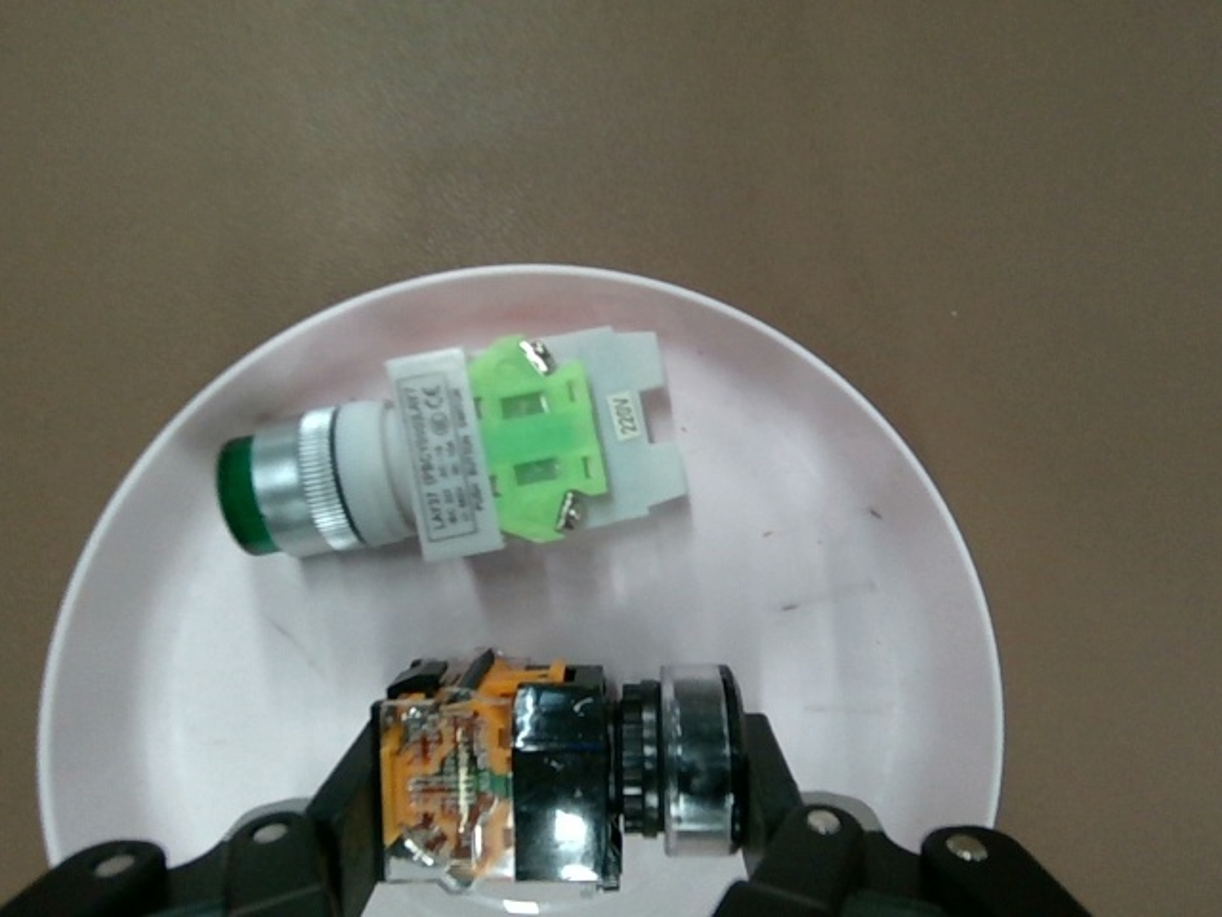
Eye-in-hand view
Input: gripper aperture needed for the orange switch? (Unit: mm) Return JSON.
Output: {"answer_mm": 39}
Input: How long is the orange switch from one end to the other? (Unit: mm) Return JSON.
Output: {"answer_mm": 66}
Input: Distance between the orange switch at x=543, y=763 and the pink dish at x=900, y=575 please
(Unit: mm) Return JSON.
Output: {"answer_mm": 84}
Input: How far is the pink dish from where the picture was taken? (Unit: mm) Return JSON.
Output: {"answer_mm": 158}
